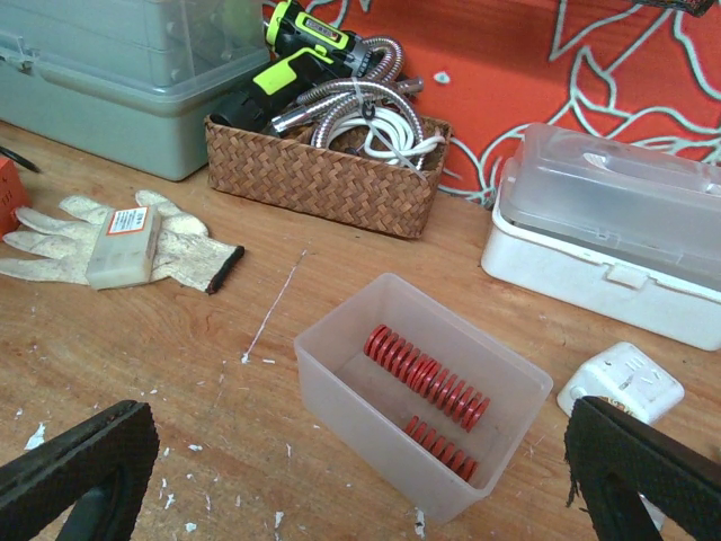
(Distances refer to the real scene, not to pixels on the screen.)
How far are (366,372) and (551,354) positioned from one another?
7.13 inches

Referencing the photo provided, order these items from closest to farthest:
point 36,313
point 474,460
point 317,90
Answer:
point 474,460, point 36,313, point 317,90

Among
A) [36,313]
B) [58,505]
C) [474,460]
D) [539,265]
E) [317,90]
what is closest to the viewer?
[58,505]

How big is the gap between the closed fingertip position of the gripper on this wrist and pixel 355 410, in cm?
18.3

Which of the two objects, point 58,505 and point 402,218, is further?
point 402,218

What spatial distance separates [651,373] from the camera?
1.078ft

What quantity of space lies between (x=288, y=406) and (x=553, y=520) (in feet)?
0.651

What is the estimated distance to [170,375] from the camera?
0.330 meters

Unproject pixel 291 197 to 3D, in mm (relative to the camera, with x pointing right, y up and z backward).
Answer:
(-74, 79, -492)

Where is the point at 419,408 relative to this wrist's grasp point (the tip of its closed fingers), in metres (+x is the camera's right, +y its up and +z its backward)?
(0.048, -0.076, -0.243)

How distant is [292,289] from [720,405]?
404 millimetres

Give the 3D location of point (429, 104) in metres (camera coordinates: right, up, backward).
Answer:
(0.098, 0.219, -0.584)

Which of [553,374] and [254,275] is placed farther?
[254,275]

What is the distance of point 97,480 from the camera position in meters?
0.076

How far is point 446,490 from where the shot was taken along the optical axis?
242mm

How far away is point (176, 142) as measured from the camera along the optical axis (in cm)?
47.8

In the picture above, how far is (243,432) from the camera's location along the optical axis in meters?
0.306

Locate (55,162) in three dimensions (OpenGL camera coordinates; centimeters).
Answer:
(-36.0, 12.6, -51.8)

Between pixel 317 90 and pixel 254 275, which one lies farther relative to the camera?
pixel 317 90

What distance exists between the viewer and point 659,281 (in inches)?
15.87

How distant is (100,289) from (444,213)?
0.393m

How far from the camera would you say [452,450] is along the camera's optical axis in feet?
0.937

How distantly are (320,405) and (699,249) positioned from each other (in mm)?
359

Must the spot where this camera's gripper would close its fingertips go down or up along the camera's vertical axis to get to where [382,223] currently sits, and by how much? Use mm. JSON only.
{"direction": "up", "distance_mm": 82}

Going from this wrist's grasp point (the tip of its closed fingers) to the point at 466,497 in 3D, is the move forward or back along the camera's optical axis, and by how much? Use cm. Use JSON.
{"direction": "forward", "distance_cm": 13.6}

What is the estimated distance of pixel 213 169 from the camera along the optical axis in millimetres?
499

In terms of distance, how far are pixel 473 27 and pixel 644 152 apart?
241 mm
